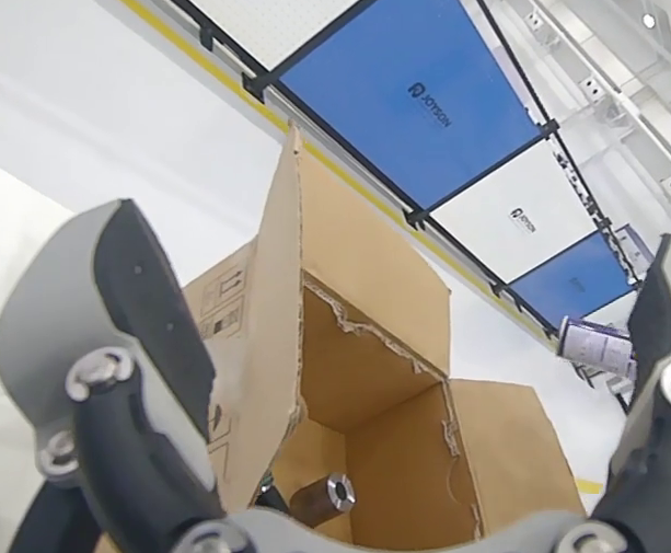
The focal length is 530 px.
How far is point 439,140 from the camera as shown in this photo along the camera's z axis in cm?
296.1

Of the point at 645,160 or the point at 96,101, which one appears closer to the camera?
the point at 96,101

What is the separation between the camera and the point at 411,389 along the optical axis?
0.612 m

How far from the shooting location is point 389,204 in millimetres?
3200

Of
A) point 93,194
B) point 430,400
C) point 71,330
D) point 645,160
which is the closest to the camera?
point 71,330

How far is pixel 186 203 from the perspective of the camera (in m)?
1.688

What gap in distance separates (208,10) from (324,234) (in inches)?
80.77

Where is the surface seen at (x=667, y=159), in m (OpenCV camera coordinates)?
(4.196, -1.458, 6.032)

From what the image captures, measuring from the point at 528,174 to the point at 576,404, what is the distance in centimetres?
230.9

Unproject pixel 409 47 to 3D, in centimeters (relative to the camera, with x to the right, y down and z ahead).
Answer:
(36.2, -112.8, 244.9)

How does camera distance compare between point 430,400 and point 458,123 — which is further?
point 458,123

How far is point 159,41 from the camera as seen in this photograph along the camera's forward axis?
6.633 feet

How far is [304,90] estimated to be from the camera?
2.547 meters

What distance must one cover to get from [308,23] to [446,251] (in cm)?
196.0

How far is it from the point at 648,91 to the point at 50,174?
7.256 m

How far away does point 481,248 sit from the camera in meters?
3.816

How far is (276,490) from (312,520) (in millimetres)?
51

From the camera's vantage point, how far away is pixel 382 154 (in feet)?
9.736

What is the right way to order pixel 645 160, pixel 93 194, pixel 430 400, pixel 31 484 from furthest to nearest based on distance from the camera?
pixel 645 160, pixel 93 194, pixel 430 400, pixel 31 484

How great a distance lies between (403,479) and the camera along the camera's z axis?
1.946 feet

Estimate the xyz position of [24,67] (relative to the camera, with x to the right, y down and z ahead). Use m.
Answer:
(-0.836, -0.559, 1.420)

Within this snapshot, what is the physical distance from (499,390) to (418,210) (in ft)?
9.230

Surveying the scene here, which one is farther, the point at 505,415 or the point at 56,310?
the point at 505,415
